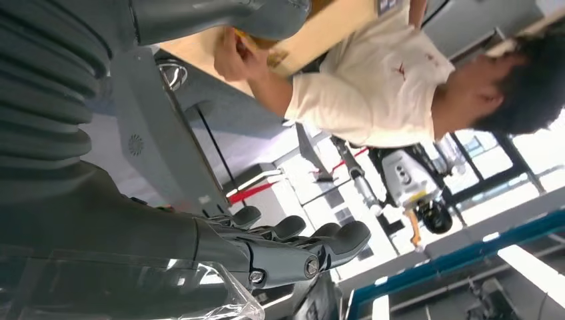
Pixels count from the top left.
> Does the gap between the lens and pixel (220, 197) exceed 0.6 m? (Y/N)
Y
